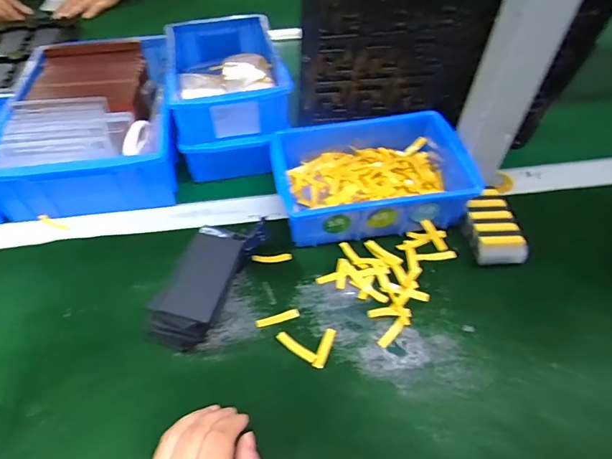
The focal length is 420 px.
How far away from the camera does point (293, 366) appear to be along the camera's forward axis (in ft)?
1.179

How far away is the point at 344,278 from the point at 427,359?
0.105m

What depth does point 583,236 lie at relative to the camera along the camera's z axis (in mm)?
445

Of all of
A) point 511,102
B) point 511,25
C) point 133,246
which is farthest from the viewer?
point 133,246

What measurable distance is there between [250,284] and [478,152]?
275 millimetres

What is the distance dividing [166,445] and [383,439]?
0.526ft

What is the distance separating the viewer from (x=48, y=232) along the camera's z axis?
0.453 metres

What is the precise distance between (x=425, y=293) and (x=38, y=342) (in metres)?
0.364

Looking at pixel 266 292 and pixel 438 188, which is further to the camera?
pixel 438 188

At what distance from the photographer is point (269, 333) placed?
0.381 meters

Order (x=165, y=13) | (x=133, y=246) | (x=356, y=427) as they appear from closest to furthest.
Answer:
(x=356, y=427) → (x=133, y=246) → (x=165, y=13)

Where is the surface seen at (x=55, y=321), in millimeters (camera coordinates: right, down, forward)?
(-239, 88, 380)

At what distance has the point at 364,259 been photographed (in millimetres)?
433

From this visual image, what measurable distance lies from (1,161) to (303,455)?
42.0 centimetres

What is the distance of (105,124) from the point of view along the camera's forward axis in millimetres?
463

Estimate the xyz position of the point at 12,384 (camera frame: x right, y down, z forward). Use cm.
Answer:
(-25.1, 13.3, 33.8)

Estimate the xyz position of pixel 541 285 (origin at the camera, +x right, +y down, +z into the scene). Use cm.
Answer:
(23.2, 5.5, 43.0)

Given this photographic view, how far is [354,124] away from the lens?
481mm

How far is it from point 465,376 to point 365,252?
0.147 m

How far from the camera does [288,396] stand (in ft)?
1.115

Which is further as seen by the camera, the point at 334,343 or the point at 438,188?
the point at 438,188

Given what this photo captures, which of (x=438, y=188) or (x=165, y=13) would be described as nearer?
(x=438, y=188)

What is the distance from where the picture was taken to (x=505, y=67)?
1.242ft
